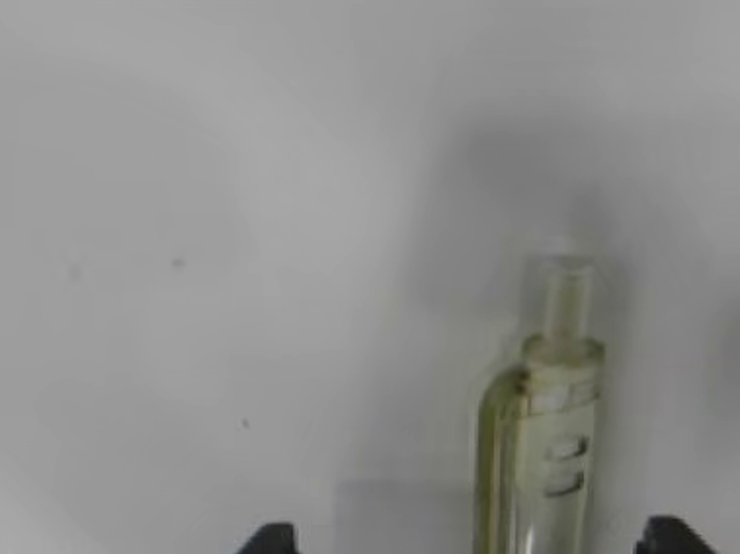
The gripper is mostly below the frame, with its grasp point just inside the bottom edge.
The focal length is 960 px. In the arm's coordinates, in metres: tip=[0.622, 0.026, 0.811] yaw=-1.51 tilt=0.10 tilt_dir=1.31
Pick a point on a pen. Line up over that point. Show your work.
Pen: at (535, 418)
Where the gripper would land: (468, 507)
Error right in the picture ≈ 0.009 m
Error up in the picture ≈ 0.014 m
Picture right, in the arm's axes = (cos(yaw), sin(yaw)) = (cos(-1.51), sin(-1.51)) = (0.061, -0.998)
Picture up, in the arm's axes = (-sin(yaw), cos(yaw)) = (0.998, 0.061)
Move = error right × picture right + error up × picture up = 0.009 × (0.061, -0.998) + 0.014 × (0.998, 0.061) = (0.015, -0.008) m
Goal = tip + move = (0.622, 0.026) + (0.015, -0.008) = (0.637, 0.018) m
Length of the move = √(0.015² + (-0.008)²) = 0.017 m
Lined up before moving (within 0.02 m)? 0.017 < 0.02, so yes
